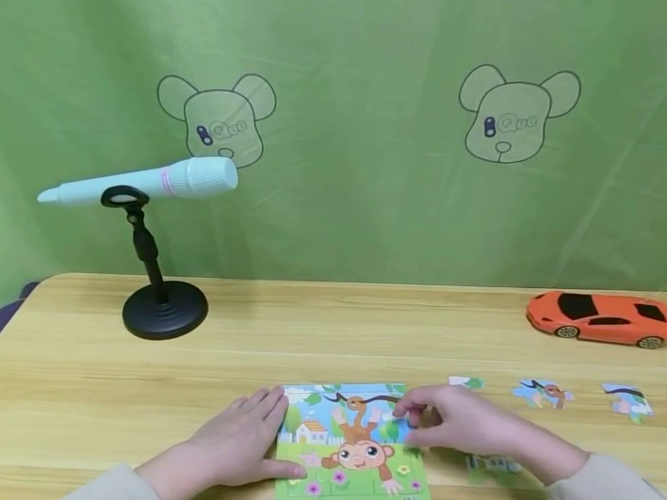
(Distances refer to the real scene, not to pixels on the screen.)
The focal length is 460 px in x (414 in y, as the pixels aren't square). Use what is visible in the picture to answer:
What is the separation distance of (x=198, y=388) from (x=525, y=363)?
402 mm

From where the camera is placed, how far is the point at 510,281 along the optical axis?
0.706 meters

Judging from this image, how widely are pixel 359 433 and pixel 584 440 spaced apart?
0.240m

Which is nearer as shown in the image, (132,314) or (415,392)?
(415,392)

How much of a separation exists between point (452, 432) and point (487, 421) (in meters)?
0.034

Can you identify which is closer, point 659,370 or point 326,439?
point 326,439

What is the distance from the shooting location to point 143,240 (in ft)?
1.747

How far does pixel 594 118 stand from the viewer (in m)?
0.524

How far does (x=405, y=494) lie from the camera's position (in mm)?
423

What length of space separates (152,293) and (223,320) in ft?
0.348

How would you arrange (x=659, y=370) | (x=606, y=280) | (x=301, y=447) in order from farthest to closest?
(x=606, y=280)
(x=659, y=370)
(x=301, y=447)

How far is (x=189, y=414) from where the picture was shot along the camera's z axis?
1.590 feet

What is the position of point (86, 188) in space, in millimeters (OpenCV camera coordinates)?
(-267, -73, 482)

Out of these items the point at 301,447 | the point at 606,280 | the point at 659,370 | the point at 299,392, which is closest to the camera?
the point at 301,447

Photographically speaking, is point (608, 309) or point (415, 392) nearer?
point (415, 392)

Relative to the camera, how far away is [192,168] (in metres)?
0.451

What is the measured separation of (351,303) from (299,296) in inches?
2.92

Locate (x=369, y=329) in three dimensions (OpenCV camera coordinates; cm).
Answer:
(4.7, 11.7, 59.6)

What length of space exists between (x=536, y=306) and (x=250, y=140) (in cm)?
44.3

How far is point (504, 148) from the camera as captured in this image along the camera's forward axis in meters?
0.546

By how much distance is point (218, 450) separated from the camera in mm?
370

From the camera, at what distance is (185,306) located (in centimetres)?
60.7

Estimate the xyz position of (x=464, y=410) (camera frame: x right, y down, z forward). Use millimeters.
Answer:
(117, 160, 404)
